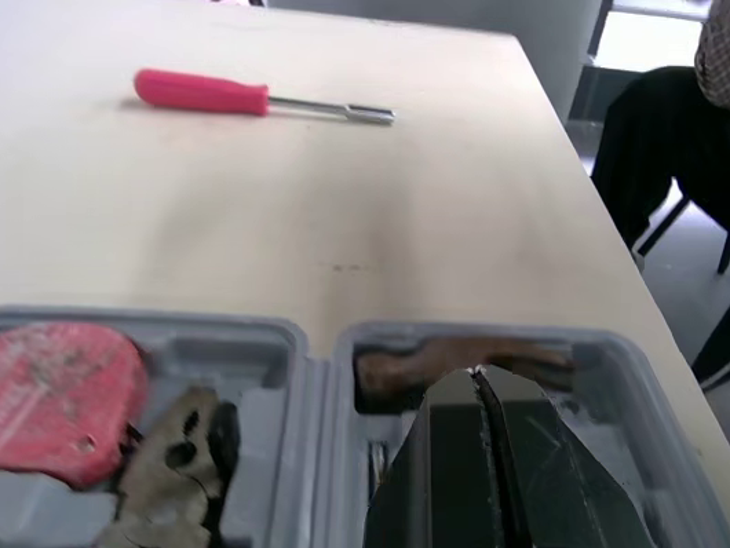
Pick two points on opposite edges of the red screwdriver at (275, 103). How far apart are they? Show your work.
Physical span ≈ 17.4 cm
Endpoints: (133, 84), (394, 119)
Span in pixels = √((394 - 133)² + (119 - 84)²) = 263 px
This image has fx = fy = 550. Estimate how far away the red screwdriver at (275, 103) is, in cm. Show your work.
Depth = focal length × physical span / span in pixels = 550 × 17.4 / 263 = 36.4 cm
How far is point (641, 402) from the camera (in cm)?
19.2
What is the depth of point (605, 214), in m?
0.325
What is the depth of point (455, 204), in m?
0.313
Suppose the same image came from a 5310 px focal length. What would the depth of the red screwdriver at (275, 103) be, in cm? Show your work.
Depth = focal length × physical span / span in pixels = 5310 × 17.4 / 263 = 351.3 cm
